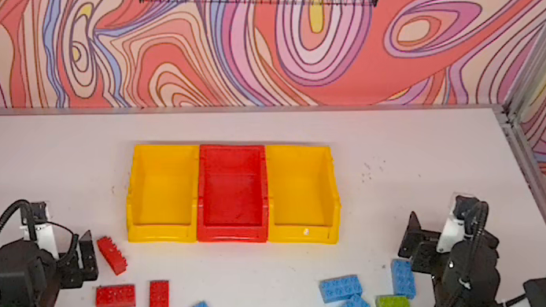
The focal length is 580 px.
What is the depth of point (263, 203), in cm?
99.8
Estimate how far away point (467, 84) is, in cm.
126.3
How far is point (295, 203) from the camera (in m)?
1.087
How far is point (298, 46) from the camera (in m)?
1.180
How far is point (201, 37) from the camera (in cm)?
116.0
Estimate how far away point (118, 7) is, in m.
1.106
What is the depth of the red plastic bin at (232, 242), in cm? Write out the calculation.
Edge pixels: (198, 242), (267, 242)
Physical size ~ 12.0 cm
Apparent size = 267 - 198 = 69 px
Depth = focal length * physical size / apparent size = 580 * 12.0 / 69 = 100.9 cm
